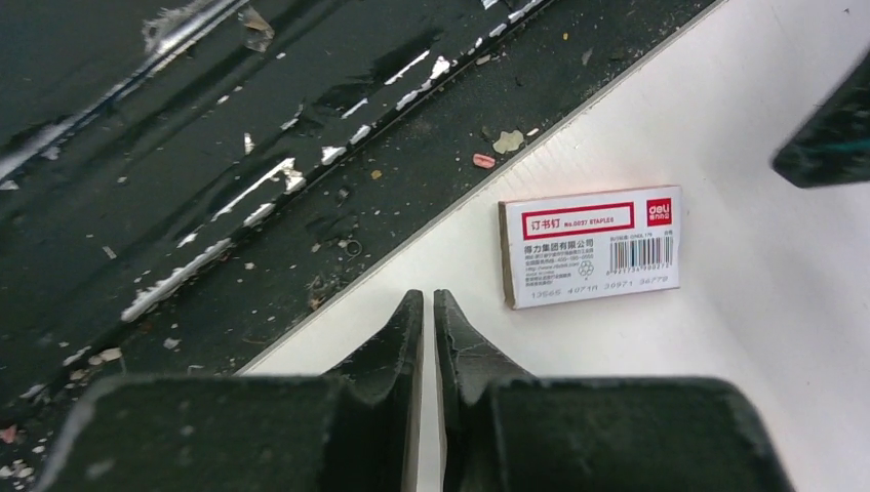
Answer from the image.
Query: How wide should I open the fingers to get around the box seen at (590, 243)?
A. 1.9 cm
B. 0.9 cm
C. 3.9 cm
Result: C
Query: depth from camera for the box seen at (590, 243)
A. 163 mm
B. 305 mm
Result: A
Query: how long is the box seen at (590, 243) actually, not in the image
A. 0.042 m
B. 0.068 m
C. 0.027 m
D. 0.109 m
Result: B
